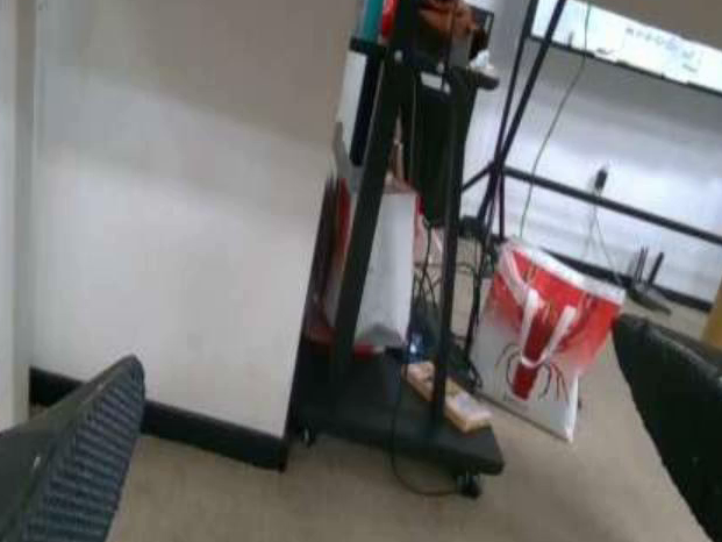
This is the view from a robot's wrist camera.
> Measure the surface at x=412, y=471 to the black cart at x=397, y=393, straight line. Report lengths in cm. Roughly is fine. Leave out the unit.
12
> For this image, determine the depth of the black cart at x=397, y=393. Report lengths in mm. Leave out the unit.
1112
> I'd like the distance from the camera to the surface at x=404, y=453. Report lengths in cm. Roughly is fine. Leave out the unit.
101
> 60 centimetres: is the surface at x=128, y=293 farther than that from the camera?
Yep
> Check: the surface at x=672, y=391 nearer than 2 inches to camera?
Nope
